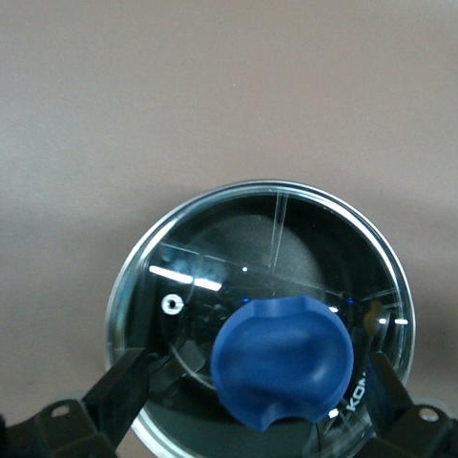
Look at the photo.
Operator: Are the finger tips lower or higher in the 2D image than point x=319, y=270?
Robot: lower
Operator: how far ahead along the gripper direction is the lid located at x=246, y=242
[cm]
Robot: 12.3 cm
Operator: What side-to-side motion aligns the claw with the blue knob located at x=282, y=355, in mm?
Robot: right: 11 mm
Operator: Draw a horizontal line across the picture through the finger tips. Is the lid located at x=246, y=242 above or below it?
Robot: above
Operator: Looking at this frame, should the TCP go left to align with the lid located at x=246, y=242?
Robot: yes
